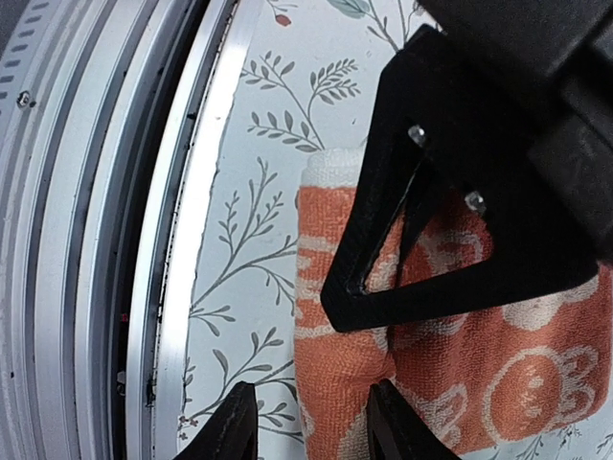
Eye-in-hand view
How far ahead of the fingertips is the towel at (503, 374), measured along the gripper's pointing direction? Tell me briefly.
=> Around 14 millimeters forward.
Which way is the towel at (503, 374) from the gripper, left or right? Tell me briefly.
=> Easy: right.
